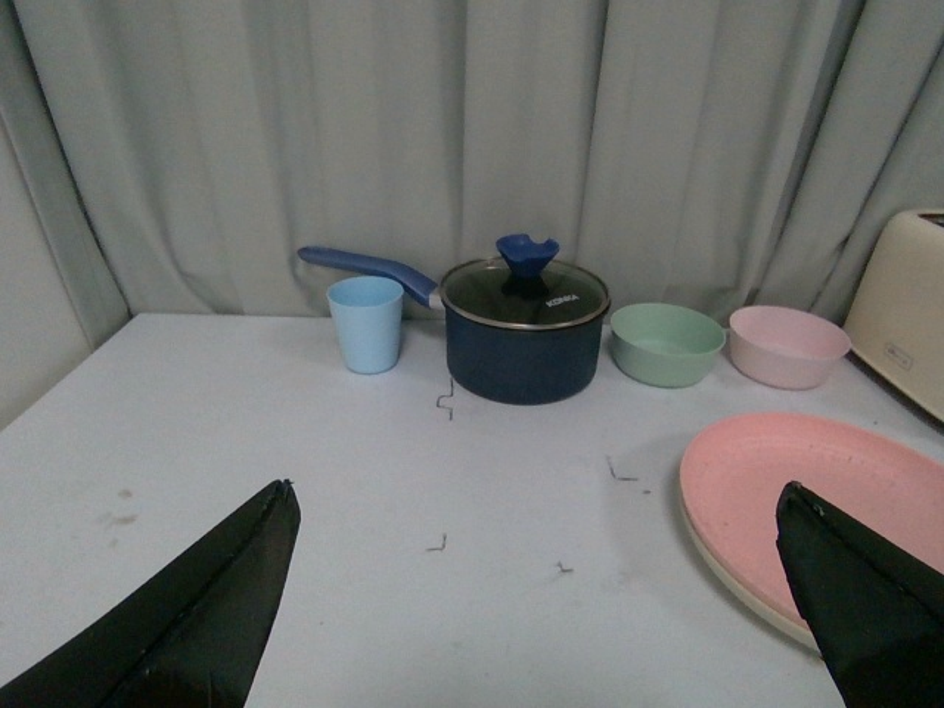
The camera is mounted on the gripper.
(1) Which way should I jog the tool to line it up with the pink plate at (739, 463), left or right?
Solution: Right.
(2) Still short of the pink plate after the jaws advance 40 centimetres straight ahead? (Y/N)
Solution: N.
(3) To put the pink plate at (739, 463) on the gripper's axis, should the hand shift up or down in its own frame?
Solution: Down.
